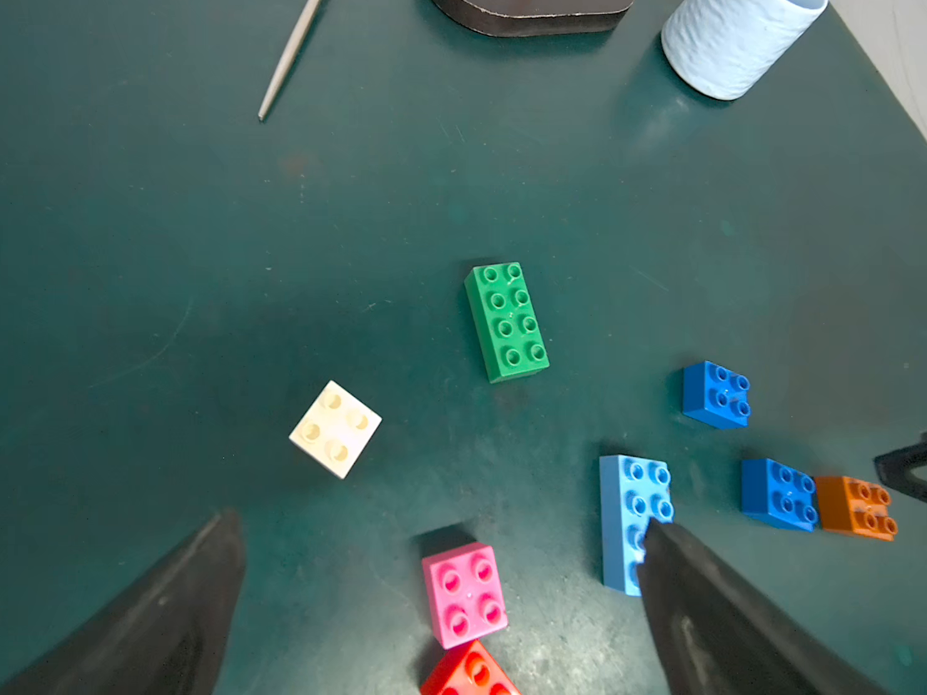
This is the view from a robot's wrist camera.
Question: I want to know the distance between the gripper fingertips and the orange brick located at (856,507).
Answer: 0.305 m

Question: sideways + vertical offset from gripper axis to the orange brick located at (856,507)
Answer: right 0.252 m and down 0.128 m

